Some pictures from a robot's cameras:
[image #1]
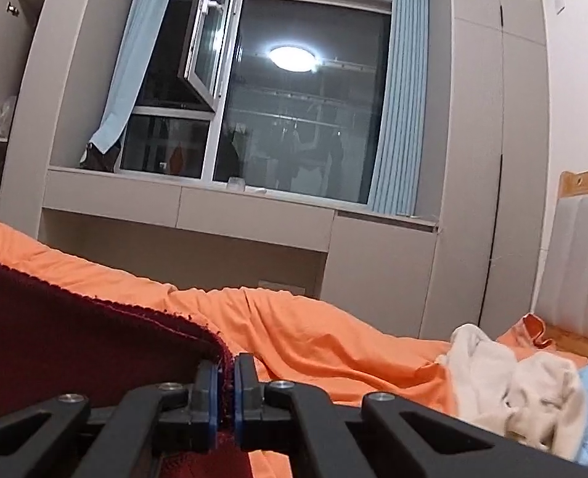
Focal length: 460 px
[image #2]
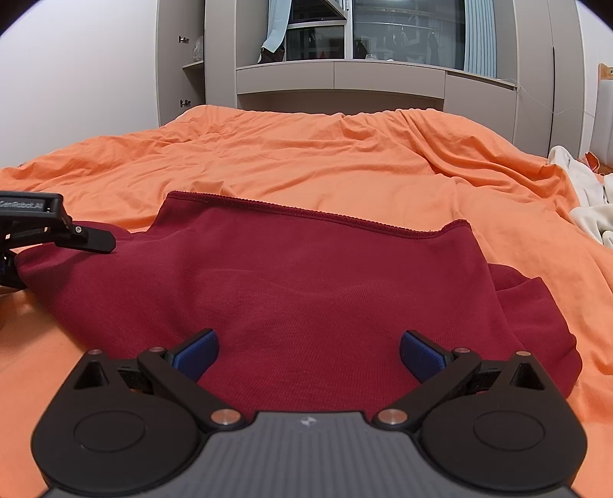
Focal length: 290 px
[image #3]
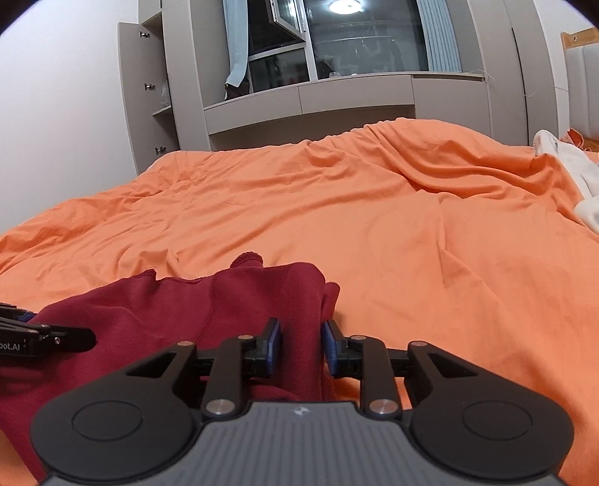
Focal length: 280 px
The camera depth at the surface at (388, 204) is 50 cm.
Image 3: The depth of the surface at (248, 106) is 158 cm.
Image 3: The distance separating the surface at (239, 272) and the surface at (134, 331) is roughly 9 cm.
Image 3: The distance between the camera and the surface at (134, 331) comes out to 17 cm.
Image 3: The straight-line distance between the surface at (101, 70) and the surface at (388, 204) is 217 cm.
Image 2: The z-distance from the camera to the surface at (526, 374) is 7 cm.
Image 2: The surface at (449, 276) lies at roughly 23 cm from the camera.
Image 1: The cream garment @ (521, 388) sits 73 cm from the camera.
